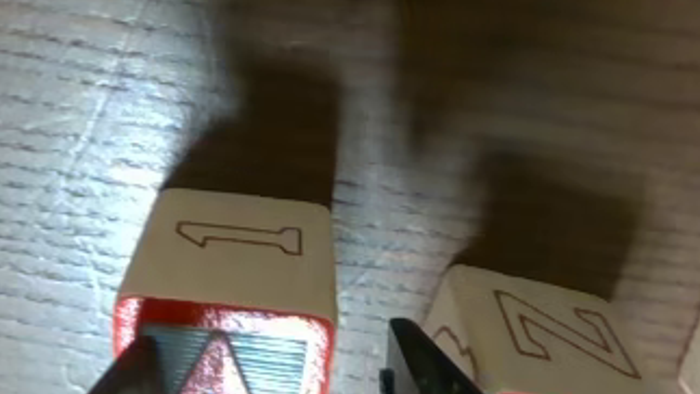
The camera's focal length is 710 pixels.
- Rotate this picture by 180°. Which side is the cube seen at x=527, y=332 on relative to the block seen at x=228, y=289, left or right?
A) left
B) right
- A
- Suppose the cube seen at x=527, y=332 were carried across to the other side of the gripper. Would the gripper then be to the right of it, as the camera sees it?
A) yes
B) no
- A
